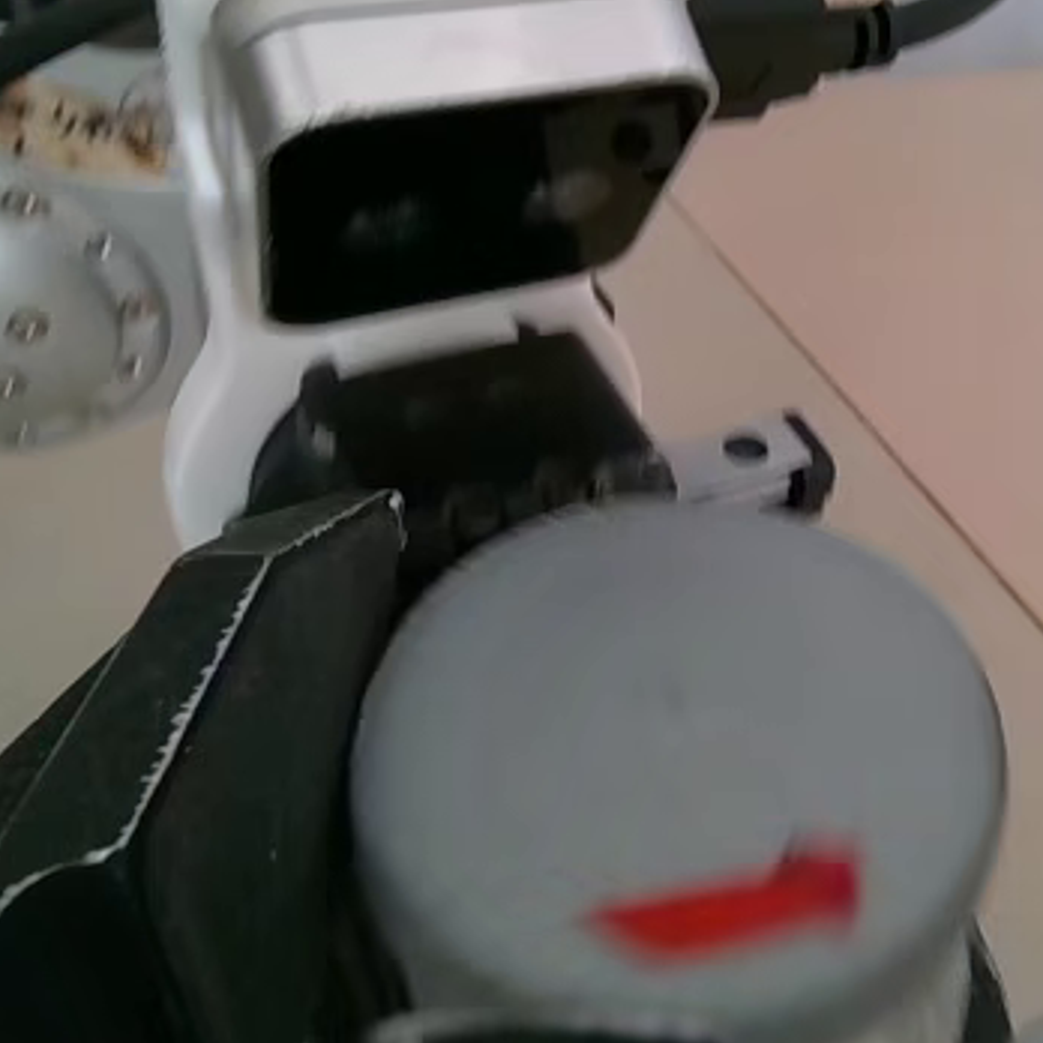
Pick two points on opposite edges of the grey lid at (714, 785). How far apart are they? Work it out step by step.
Actual size ≈ 4.6 cm
Edges: (363, 714), (995, 843)
Size in pixels = √((995 − 363)² + (843 − 714)²) = 645 px
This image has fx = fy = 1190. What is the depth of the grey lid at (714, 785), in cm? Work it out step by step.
Depth = focal length × actual size / size in pixels = 1190 × 4.6 / 645 = 8.5 cm
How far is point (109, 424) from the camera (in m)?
0.201
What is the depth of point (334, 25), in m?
0.095
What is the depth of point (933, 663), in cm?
9.2
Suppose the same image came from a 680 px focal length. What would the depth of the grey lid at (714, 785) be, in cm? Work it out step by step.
Depth = focal length × actual size / size in pixels = 680 × 4.6 / 645 = 4.8 cm
